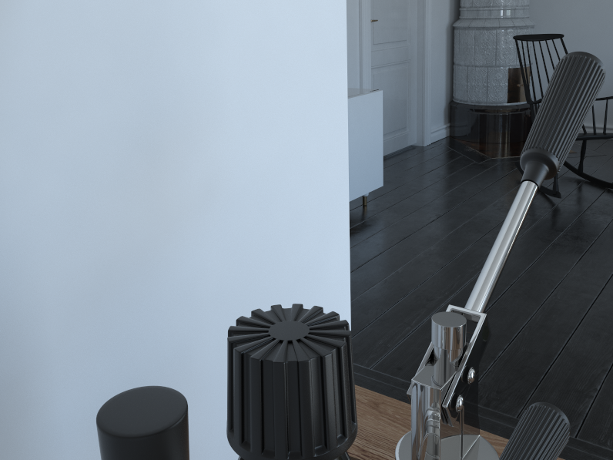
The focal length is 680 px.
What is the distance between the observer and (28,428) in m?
0.43

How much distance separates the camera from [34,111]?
0.39m

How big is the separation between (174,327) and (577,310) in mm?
2666

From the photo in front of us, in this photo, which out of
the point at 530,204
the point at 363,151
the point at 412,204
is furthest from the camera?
the point at 412,204

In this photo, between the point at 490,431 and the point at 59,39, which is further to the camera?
the point at 490,431

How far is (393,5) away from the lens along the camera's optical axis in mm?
5268

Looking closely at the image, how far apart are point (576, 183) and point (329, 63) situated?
446 cm

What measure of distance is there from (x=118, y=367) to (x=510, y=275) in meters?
2.96

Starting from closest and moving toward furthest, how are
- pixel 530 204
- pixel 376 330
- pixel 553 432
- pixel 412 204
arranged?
pixel 530 204 → pixel 553 432 → pixel 376 330 → pixel 412 204

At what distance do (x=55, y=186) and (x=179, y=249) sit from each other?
0.12m

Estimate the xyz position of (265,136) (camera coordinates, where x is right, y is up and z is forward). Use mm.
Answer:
(-34, 78, 563)

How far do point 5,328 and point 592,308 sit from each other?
2849 mm

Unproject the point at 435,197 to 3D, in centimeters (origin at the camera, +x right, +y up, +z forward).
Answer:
(84, 21, 446)

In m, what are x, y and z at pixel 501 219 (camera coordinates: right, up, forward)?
(1.14, 0.07, 4.01)

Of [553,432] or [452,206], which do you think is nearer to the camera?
[553,432]

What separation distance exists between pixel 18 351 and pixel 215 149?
20cm

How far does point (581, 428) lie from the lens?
214 cm

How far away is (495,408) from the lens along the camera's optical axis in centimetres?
225

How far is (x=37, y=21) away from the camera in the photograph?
1.23 feet

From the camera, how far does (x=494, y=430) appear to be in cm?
214

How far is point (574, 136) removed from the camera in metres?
0.34

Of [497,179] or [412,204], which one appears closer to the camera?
[412,204]

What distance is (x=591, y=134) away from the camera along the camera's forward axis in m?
4.50
